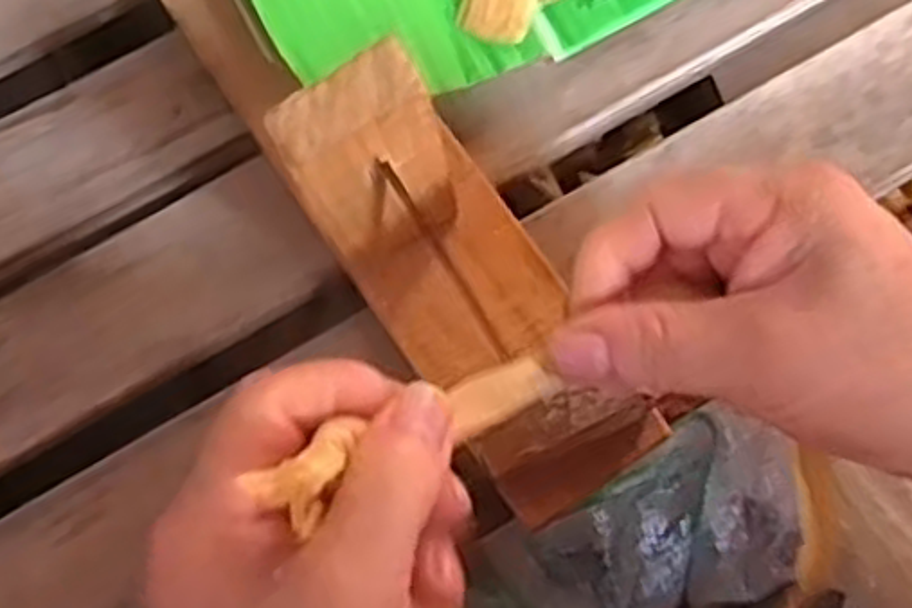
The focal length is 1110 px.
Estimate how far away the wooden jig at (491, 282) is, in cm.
33.4
